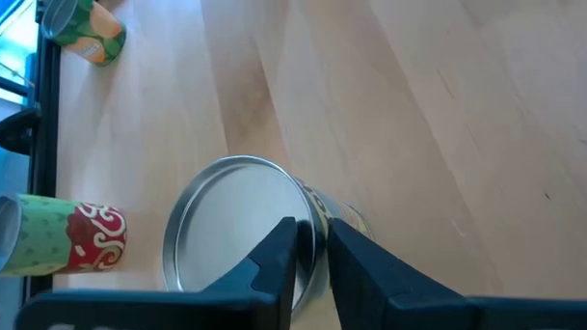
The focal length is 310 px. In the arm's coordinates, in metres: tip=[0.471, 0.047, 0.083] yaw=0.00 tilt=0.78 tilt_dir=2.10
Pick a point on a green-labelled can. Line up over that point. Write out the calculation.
Green-labelled can: pixel (80, 24)
Going straight down, the gripper lands at: (309, 230)
Error right in the image ≈ -0.249 m
Error up in the image ≈ 0.223 m
Image right, in the arm's axes = (cos(yaw), sin(yaw)) = (cos(0.00), sin(0.00)) = (1.000, 0.000)
Image up, in the arm's axes = (-sin(yaw), cos(yaw)) = (0.000, 1.000)
Move = error right × image right + error up × image up = -0.249 × (1.000, 0.000) + 0.223 × (0.000, 1.000) = (-0.249, 0.223) m
New position = tip + move = (0.471, 0.047) + (-0.249, 0.223) = (0.222, 0.270) m
Distance to move = √((-0.249)² + 0.223²) = 0.334 m
Lined up to begin with (within 0.02 m)? 0.334 ≥ 0.02, so no
